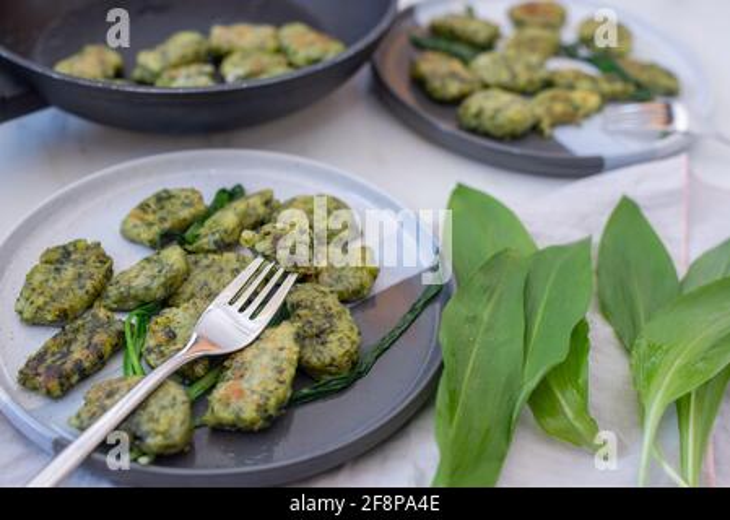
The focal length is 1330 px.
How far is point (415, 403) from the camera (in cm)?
69.7
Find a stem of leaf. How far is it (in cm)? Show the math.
Pixel: (647, 446)
Edges: (641, 486), (652, 408)
Size in the image = sqrt((652 - 641)^2 + (486 - 408)^2) = 79 px
Real size: about 4.0 cm
Distance from the camera = focal length * real size / size in the image = 1330 * 4.0 / 79 = 67.3 cm
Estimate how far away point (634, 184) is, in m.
0.86
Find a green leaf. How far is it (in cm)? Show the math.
Pixel: (480, 372)
Edges: (464, 485), (498, 254)
Size in the image = sqrt((498 - 464)^2 + (485 - 254)^2) = 233 px
Real size: about 12.1 cm
Distance from the camera = focal length * real size / size in the image = 1330 * 12.1 / 233 = 69.1 cm
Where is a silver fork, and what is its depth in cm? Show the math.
Pixel: (205, 340)
Edges: (30, 486), (283, 272)
Size in the image = sqrt((283 - 30)^2 + (486 - 272)^2) = 331 px
Real size: about 17.7 cm
Distance from the camera = focal length * real size / size in the image = 1330 * 17.7 / 331 = 71.1 cm
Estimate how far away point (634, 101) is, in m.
0.96
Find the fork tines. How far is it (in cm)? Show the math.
Pixel: (257, 290)
Edges: (213, 303), (293, 273)
Size in the image = sqrt((293 - 213)^2 + (303 - 273)^2) = 85 px
Real size: about 4.7 cm
Distance from the camera = focal length * real size / size in the image = 1330 * 4.7 / 85 = 73.5 cm
